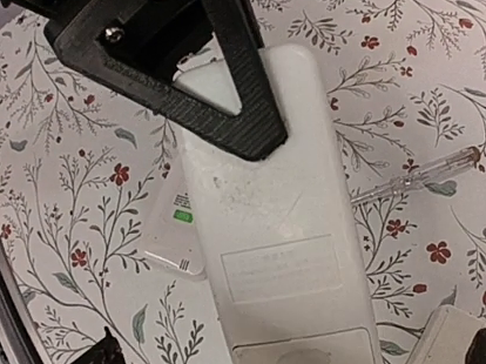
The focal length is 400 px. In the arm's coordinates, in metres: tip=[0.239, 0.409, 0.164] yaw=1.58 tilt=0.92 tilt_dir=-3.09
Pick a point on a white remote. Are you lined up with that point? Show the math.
White remote: pixel (277, 263)
Spot straight below the gripper: (303, 358)
Error right in the picture: about -0.007 m
Error up in the picture: about 0.031 m
Picture right, in the arm's axes = (cos(yaw), sin(yaw)) = (cos(1.58), sin(1.58)) = (-0.009, 1.000)
Picture up, in the arm's axes = (-sin(yaw), cos(yaw)) = (-1.000, -0.009)
Move = error right * picture right + error up * picture up = -0.007 * (-0.009, 1.000) + 0.031 * (-1.000, -0.009) = (-0.031, -0.007) m
Target = tip + move = (0.239, 0.409) + (-0.031, -0.007) = (0.208, 0.402) m
Length of the move = sqrt((-0.031)^2 + (-0.007)^2) = 0.032 m
Lined up (within 0.02 m)? 0.032 >= 0.02, so no
